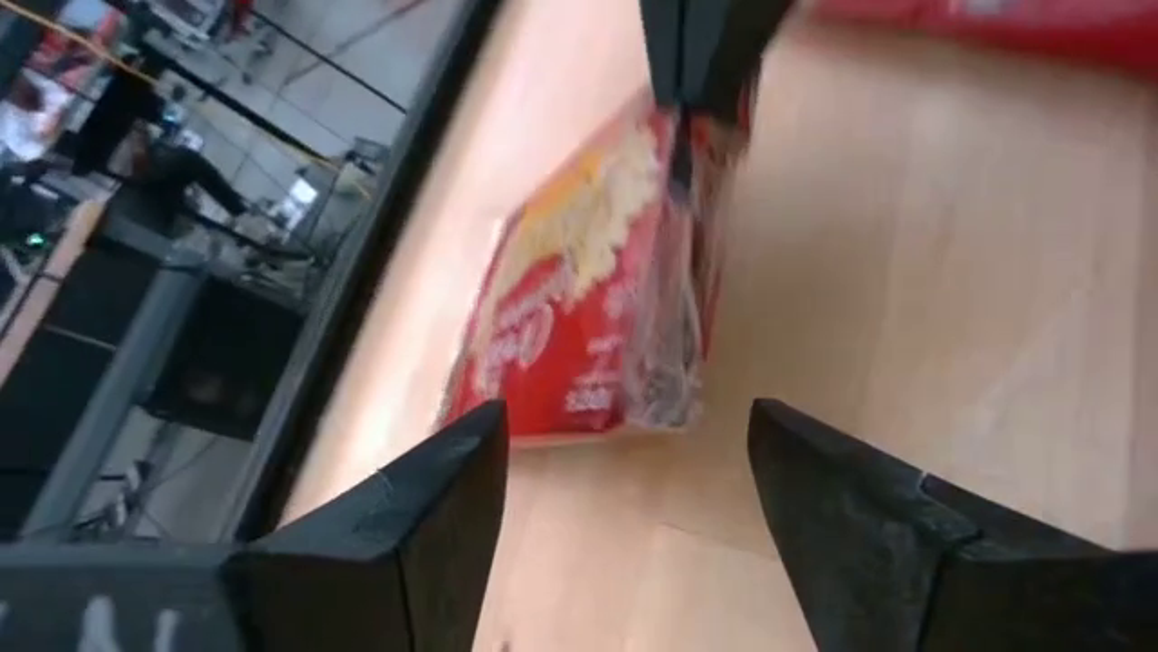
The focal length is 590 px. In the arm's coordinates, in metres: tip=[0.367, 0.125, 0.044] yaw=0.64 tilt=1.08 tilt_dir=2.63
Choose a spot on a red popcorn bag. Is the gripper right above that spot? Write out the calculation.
Red popcorn bag: pixel (1079, 29)
Where the gripper would land: (637, 434)
Gap right in the picture ≈ 0.099 m
Gap up in the picture ≈ 0.085 m
Picture right, in the arm's axes = (cos(yaw), sin(yaw)) = (cos(0.64), sin(0.64)) = (0.802, 0.597)
Picture up, in the arm's axes = (-sin(yaw), cos(yaw)) = (-0.597, 0.802)
Move = gap right × picture right + gap up × picture up = 0.099 × (0.802, 0.597) + 0.085 × (-0.597, 0.802) = (0.029, 0.127) m
New position = tip + move = (0.367, 0.125) + (0.029, 0.127) = (0.396, 0.252) m
Length of the move = √(0.029² + 0.127²) = 0.130 m
Lined up (within 0.02 m)? 0.130 ≥ 0.02, so no
